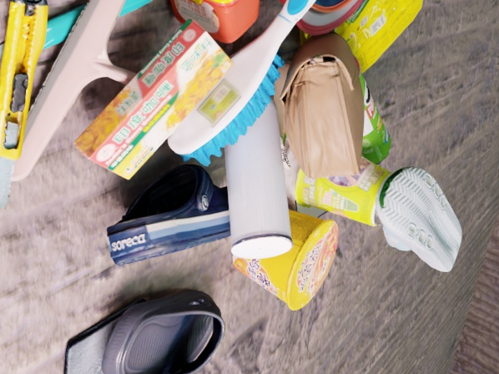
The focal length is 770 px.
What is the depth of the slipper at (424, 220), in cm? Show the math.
Edge pixels: (422, 169), (423, 261)
Actual size across the view ≈ 13.4 cm
Size in pixels = √((423 − 422)² + (261 − 169)²) = 92 px
Depth = focal length × actual size ÷ size in pixels = 770 × 13.4 ÷ 92 = 112.2 cm
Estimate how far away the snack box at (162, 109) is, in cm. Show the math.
Edge pixels: (213, 39), (98, 165)
Actual size across the view ≈ 16.1 cm
Size in pixels = √((213 − 98)² + (165 − 39)²) = 171 px
Depth = focal length × actual size ÷ size in pixels = 770 × 16.1 ÷ 171 = 72.5 cm
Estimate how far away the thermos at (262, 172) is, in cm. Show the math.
Edge pixels: (268, 104), (285, 253)
Actual size across the view ≈ 17.1 cm
Size in pixels = √((285 − 268)² + (253 − 104)²) = 150 px
Depth = focal length × actual size ÷ size in pixels = 770 × 17.1 ÷ 150 = 87.8 cm
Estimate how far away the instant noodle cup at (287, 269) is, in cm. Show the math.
Edge pixels: (332, 219), (275, 296)
Actual size across the view ≈ 13.9 cm
Size in pixels = √((332 − 275)² + (296 − 219)²) = 96 px
Depth = focal length × actual size ÷ size in pixels = 770 × 13.9 ÷ 96 = 111.5 cm
